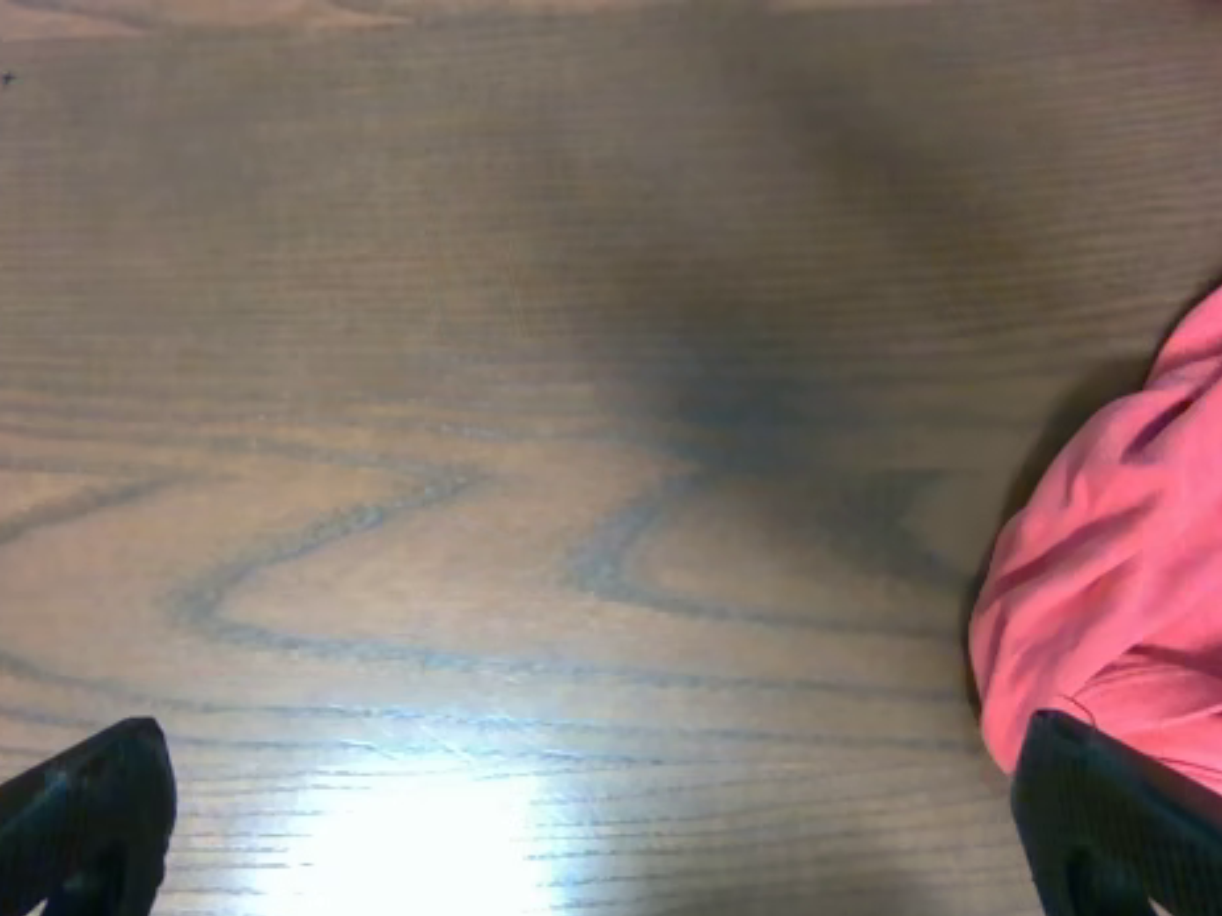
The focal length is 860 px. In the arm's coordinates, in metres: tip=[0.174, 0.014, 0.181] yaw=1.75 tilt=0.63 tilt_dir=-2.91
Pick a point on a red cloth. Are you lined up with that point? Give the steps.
Red cloth: at (1207, 611)
Where the gripper would land if lowered vertically: (612, 691)
Error right in the image ≈ 0.194 m
Error up in the image ≈ 0.026 m
Image right, in the arm's axes = (cos(yaw), sin(yaw)) = (cos(1.75), sin(1.75)) = (-0.178, 0.984)
Image up, in the arm's axes = (-sin(yaw), cos(yaw)) = (-0.984, -0.178)
Move = error right · image right + error up · image up = 0.194 · (-0.178, 0.984) + 0.026 · (-0.984, -0.178) = (-0.060, 0.186) m
Goal = tip + move = (0.174, 0.014) + (-0.060, 0.186) = (0.114, 0.200) m
Distance to move = √((-0.060)² + 0.186²) = 0.195 m
Lined up (within 0.02 m)? 0.195 ≥ 0.02, so no
